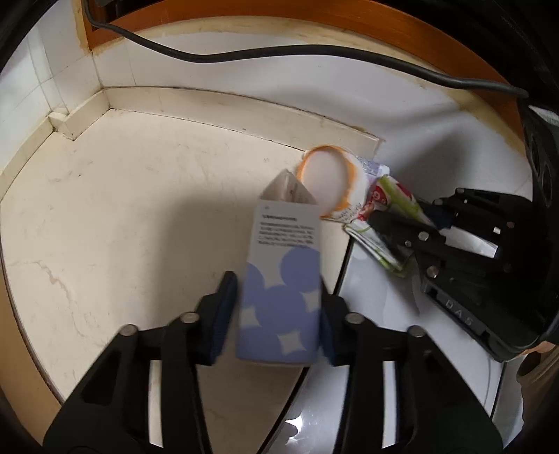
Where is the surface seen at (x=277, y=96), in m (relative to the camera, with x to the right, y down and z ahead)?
(0.002, -0.098, 0.151)

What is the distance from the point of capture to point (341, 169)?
14.7cm

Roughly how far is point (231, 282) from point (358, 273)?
82 millimetres

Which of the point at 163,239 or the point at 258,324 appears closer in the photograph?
the point at 258,324

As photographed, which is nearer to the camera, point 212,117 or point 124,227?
point 124,227

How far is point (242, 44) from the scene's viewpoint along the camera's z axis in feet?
0.391

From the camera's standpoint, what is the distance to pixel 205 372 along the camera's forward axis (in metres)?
0.095

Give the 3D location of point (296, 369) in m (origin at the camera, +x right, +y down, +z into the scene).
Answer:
(0.012, 0.084, 0.100)

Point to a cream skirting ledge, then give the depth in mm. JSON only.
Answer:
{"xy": [209, 101], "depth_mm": 176}

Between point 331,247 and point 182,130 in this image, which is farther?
point 182,130

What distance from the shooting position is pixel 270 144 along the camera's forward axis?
7.41 inches

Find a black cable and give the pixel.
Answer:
[279,52]

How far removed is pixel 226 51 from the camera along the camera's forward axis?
0.418ft

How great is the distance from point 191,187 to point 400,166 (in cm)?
16.9

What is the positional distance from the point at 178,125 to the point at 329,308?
224mm

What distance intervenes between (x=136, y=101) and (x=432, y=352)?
34.8 centimetres

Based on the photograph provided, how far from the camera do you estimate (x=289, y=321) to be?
0.274ft

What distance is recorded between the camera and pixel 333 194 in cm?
14.7

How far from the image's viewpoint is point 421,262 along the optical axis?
0.354ft
